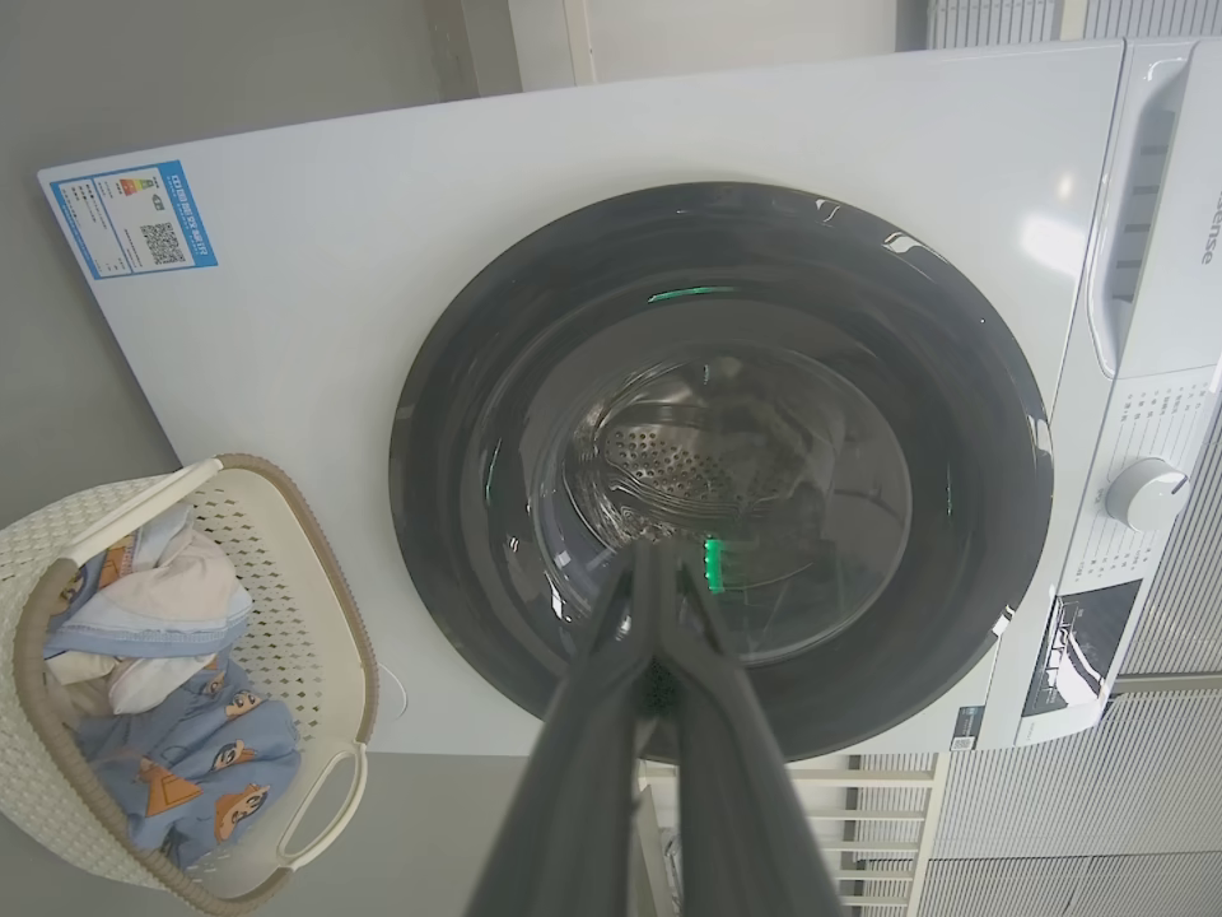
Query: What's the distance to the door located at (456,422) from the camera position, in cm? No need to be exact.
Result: Somewhere near 44 centimetres.
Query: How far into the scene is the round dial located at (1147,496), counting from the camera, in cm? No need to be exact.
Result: Looks like 46 centimetres.
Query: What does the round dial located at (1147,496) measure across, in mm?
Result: roughly 53 millimetres
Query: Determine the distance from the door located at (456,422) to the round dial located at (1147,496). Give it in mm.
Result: approx 505 millimetres
